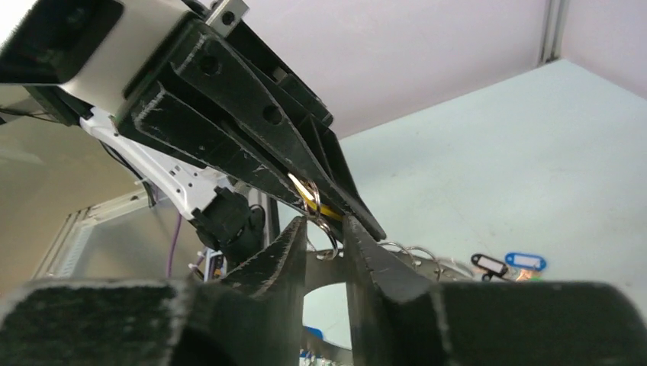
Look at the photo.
Distance from the claw tips to the blue tag @ column 524, row 261 is estimated at 40.8 cm.
